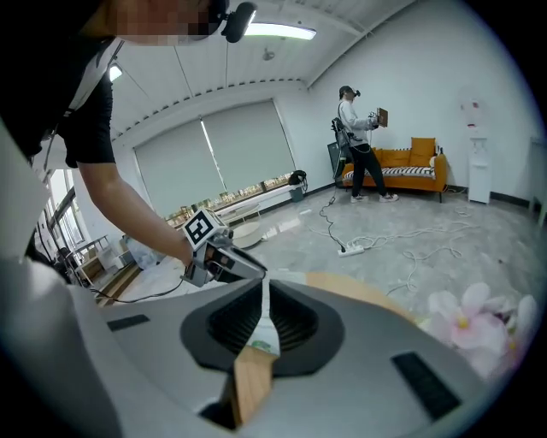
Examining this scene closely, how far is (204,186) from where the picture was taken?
261.4 centimetres

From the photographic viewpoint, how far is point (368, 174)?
170.8 cm

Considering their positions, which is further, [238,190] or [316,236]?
[238,190]

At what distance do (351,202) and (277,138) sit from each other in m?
2.191

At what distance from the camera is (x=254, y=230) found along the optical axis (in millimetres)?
1543

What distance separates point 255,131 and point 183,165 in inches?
69.25

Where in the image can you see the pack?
(259,341)

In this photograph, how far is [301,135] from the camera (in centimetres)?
277.9

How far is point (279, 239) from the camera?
1.564 meters

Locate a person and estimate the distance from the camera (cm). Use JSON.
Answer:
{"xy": [355, 145], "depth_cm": 141.0}

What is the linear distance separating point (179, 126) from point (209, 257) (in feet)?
10.983

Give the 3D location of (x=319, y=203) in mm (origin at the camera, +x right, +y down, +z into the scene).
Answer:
(958, -268, 2329)

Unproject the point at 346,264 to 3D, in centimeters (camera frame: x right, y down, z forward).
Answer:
(57.2, 34.7, 82.9)

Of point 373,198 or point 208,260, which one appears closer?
point 208,260

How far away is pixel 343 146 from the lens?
4.950 feet

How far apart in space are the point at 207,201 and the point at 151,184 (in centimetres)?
137.4

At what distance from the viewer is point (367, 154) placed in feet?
4.512

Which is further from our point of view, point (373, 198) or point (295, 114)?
point (295, 114)

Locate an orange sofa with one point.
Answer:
(418, 168)

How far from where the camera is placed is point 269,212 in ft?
9.222
